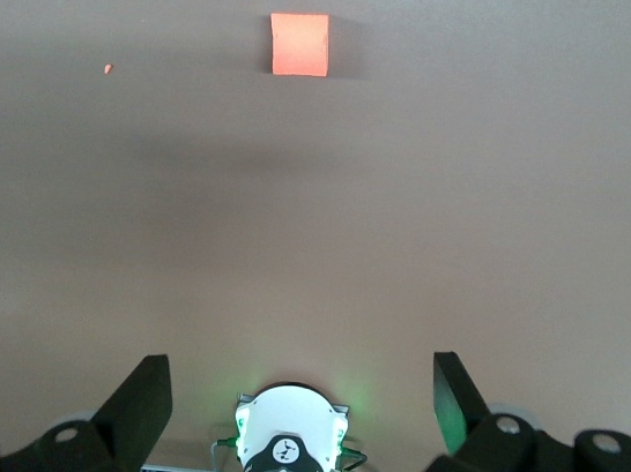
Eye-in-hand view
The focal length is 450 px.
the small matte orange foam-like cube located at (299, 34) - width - 5.8 cm
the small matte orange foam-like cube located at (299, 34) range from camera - 47.3 cm
